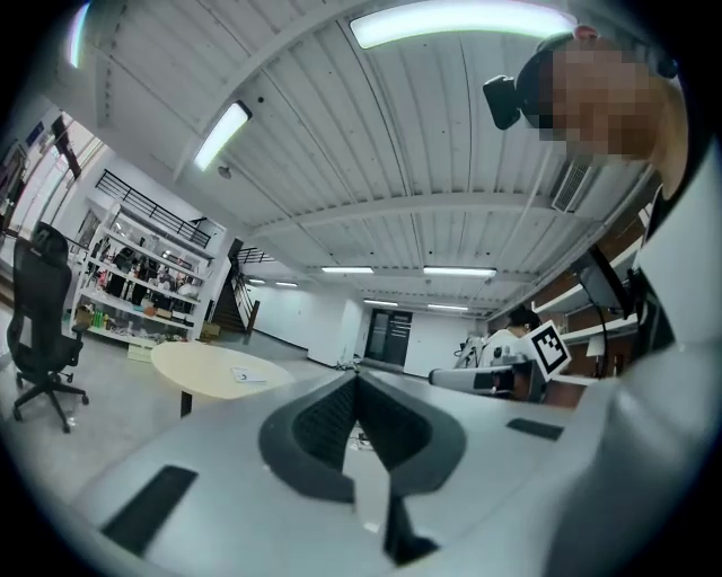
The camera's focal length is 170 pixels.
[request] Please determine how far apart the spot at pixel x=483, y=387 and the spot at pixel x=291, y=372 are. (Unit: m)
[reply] 4.4
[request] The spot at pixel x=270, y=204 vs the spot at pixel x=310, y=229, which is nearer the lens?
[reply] spot at pixel x=270, y=204
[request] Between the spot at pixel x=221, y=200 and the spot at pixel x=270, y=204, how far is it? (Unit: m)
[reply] 1.1
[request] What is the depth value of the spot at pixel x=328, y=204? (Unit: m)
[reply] 2.4
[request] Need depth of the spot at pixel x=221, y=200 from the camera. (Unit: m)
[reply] 2.5
